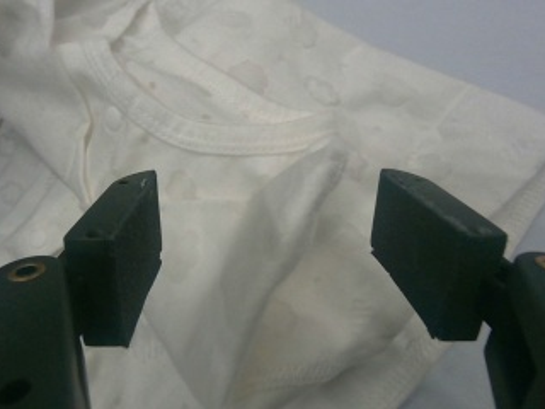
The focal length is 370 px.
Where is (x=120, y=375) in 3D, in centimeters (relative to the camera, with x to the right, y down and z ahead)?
(-5.8, 6.6, 13.7)

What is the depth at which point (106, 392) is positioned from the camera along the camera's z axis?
135mm

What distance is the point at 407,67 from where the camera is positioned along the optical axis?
169 mm

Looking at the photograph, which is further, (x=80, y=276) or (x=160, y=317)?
(x=160, y=317)

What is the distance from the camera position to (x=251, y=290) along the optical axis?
117mm

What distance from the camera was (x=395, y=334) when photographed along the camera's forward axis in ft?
0.410

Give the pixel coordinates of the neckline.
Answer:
(222, 135)

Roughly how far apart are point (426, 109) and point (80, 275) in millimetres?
147

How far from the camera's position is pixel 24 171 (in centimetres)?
19.6

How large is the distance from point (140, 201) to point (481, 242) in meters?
0.071

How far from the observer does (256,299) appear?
0.382ft

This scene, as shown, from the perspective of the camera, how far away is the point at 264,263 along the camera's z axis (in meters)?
0.119

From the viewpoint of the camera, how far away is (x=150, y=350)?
0.139 metres

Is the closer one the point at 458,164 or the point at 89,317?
the point at 89,317

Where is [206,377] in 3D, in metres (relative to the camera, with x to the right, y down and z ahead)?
(-0.018, 0.047, 0.099)

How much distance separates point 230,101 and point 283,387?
11.6cm

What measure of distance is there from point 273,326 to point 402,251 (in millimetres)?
50

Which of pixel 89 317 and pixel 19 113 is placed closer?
pixel 89 317
